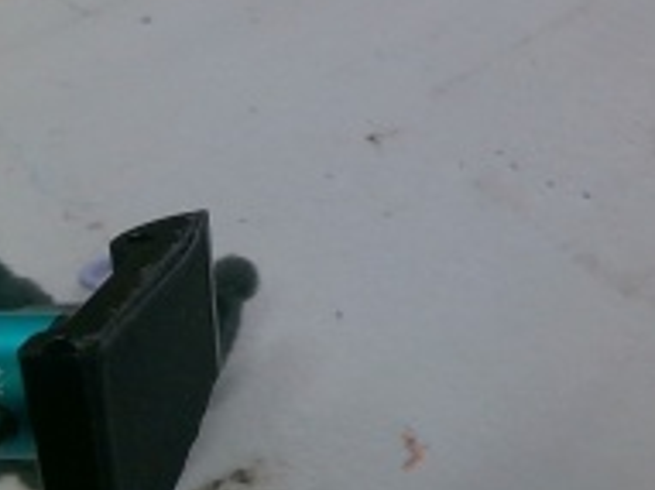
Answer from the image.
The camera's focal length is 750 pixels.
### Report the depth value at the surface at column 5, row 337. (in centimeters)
8.2 cm

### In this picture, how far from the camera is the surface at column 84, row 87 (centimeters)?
35.5 cm

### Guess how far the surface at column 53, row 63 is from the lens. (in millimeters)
370 mm

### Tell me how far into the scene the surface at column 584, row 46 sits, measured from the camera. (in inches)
13.1 in

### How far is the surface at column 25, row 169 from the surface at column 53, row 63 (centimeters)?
7.6 cm

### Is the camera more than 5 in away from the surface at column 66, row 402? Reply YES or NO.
NO

